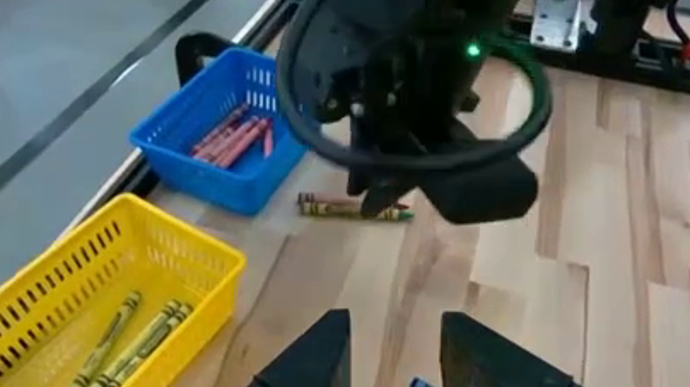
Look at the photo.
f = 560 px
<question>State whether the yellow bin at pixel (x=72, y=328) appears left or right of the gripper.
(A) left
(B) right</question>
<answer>A</answer>
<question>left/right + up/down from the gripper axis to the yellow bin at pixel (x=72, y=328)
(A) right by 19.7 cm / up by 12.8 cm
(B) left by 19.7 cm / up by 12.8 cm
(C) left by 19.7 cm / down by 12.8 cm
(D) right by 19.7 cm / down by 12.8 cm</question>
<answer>C</answer>
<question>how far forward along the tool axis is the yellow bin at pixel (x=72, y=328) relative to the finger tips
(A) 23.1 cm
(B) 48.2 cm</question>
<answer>A</answer>
